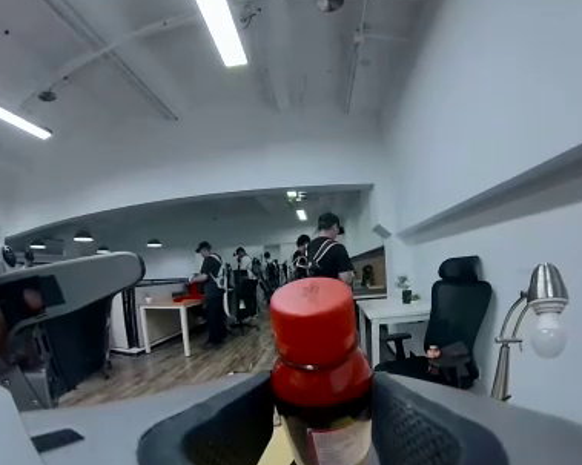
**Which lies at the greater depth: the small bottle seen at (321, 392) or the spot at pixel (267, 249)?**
the spot at pixel (267, 249)

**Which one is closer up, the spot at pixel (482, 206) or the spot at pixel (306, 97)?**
the spot at pixel (482, 206)

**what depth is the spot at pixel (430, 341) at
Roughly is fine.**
136 centimeters

